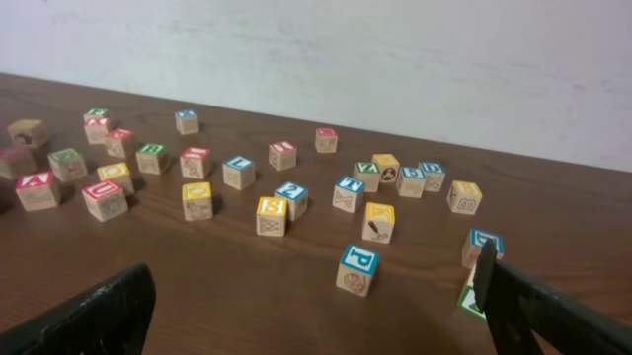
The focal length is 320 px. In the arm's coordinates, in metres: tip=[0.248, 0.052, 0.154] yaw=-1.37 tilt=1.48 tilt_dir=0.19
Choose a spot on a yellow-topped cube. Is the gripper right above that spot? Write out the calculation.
Yellow-topped cube: at (378, 223)
Going straight down, the gripper lands: below the picture
Error right in the picture ≈ 0.077 m
Error up in the picture ≈ 0.207 m
Picture right, in the arm's axes = (cos(yaw), sin(yaw)) = (cos(-1.37), sin(-1.37)) = (0.199, -0.980)
Picture up, in the arm's axes = (-sin(yaw), cos(yaw)) = (0.980, 0.199)
Move = error right * picture right + error up * picture up = 0.077 * (0.199, -0.980) + 0.207 * (0.980, 0.199) = (0.218, -0.034) m
Goal = tip + move = (0.248, 0.052) + (0.218, -0.034) = (0.466, 0.018) m
Length of the move = sqrt(0.218^2 + (-0.034)^2) = 0.221 m
Lined up (within 0.02 m)? 0.221 >= 0.02, so no
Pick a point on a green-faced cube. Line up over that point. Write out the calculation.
Green-faced cube: at (152, 156)
Going straight down, the gripper lands: below the picture
Error right in the picture ≈ -0.204 m
Error up in the picture ≈ 0.308 m
Picture right, in the arm's axes = (cos(yaw), sin(yaw)) = (cos(-1.37), sin(-1.37)) = (0.199, -0.980)
Picture up, in the arm's axes = (-sin(yaw), cos(yaw)) = (0.980, 0.199)
Move = error right * picture right + error up * picture up = -0.204 * (0.199, -0.980) + 0.308 * (0.980, 0.199) = (0.261, 0.261) m
Goal = tip + move = (0.248, 0.052) + (0.261, 0.261) = (0.509, 0.313) m
Length of the move = sqrt(0.261^2 + 0.261^2) = 0.369 m
Lined up to begin with (within 0.02 m)? 0.369 >= 0.02, so no
